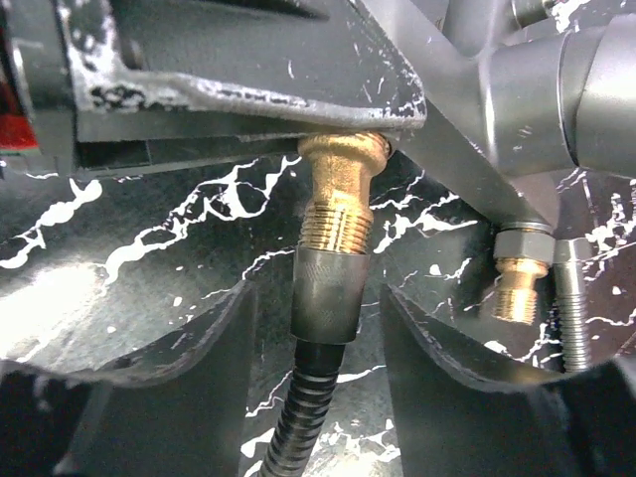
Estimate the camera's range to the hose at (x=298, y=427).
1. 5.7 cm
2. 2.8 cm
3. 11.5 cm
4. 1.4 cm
3.
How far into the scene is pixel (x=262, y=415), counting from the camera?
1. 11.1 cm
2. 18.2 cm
2.
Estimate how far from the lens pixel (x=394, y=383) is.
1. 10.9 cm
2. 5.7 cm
1.
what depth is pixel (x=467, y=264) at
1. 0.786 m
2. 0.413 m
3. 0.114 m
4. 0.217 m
4.
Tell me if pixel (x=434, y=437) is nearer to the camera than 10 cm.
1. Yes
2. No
1.
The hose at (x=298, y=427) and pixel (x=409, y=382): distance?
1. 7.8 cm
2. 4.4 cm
2.
